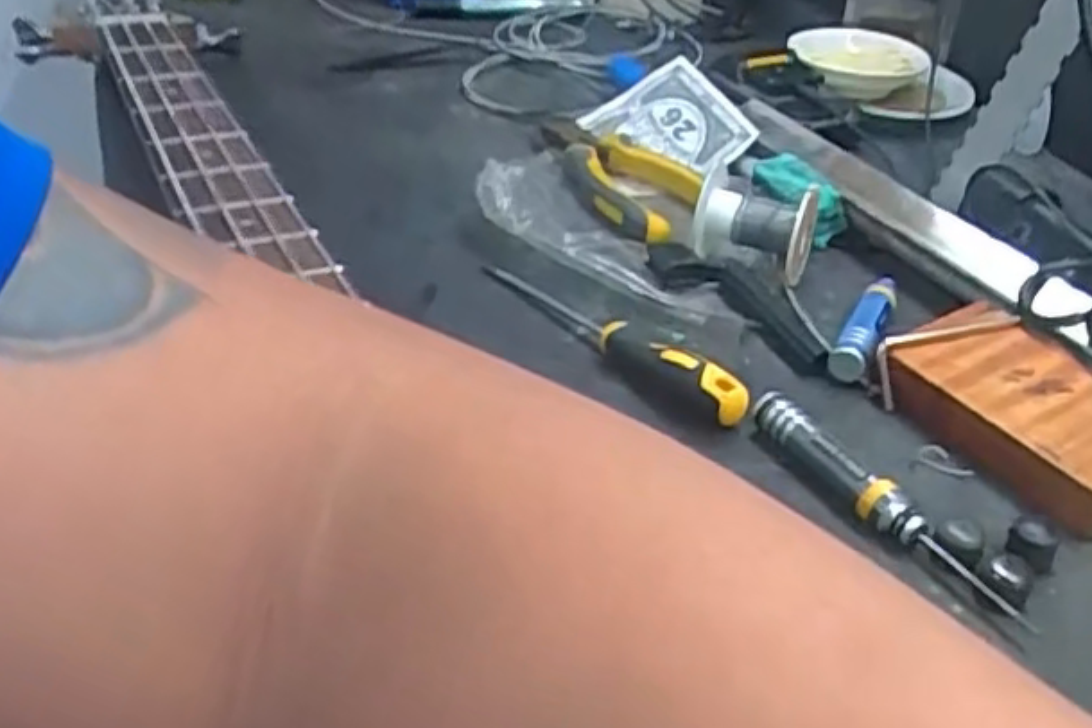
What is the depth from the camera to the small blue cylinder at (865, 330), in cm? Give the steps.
Opposite edges: (882, 277), (841, 383)
Actual span parallel to the image plane ≈ 5.5 cm
Span in the image = sqrt((882 - 841)^2 + (383 - 277)^2) = 114 px
Focal length ≈ 1070 px
Distance from the camera = focal length * actual span / span in the image = 1070 * 5.5 / 114 = 51.6 cm
